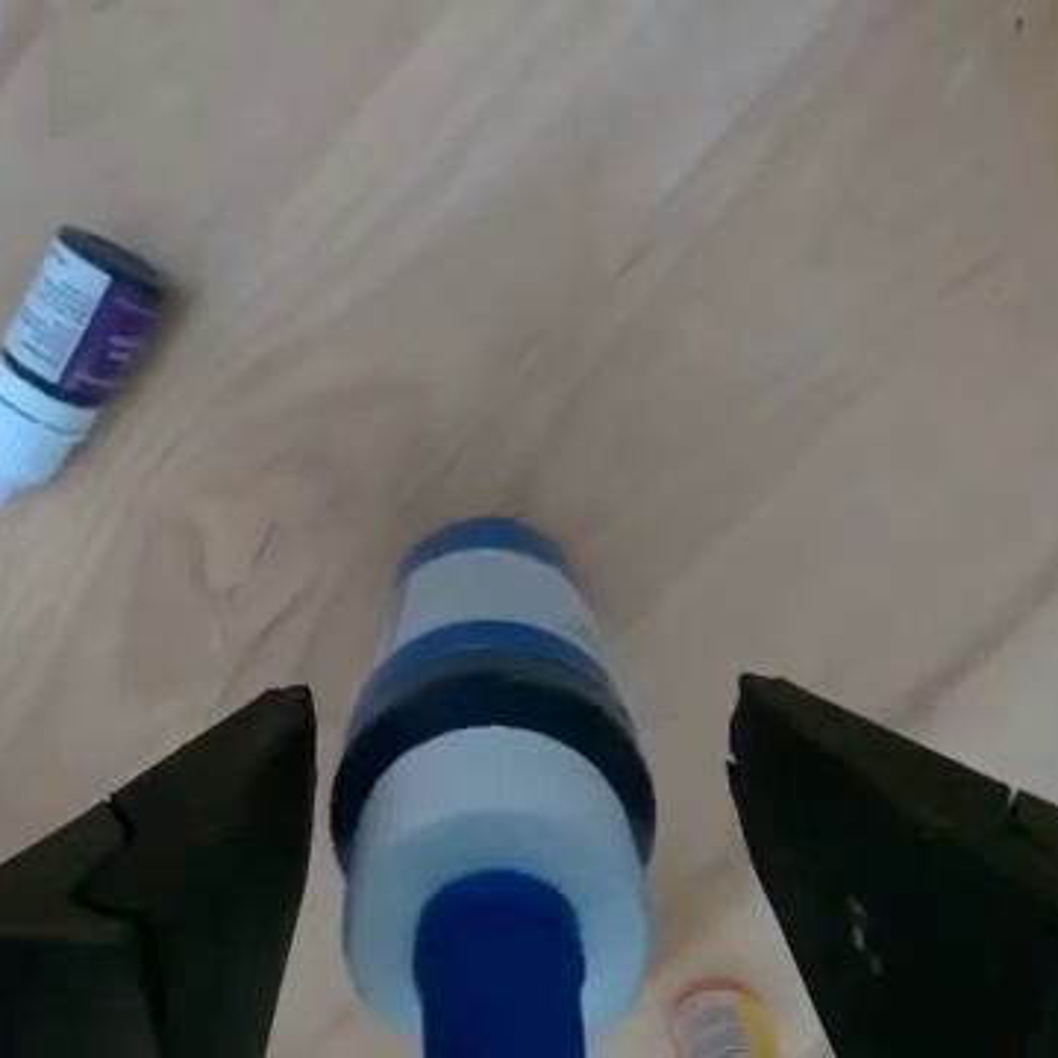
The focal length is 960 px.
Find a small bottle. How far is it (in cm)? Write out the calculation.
Pixel: (83, 324)
Opposite edges: (1, 351), (103, 404)
Span in the image = √((103 - 1)² + (404 - 351)²) = 115 px
Real span ≈ 1.8 cm
Distance from the camera = focal length × real span / span in the image = 960 × 1.8 / 115 = 15.0 cm
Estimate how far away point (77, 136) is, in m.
0.16
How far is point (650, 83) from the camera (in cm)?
15.6
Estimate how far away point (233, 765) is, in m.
0.08
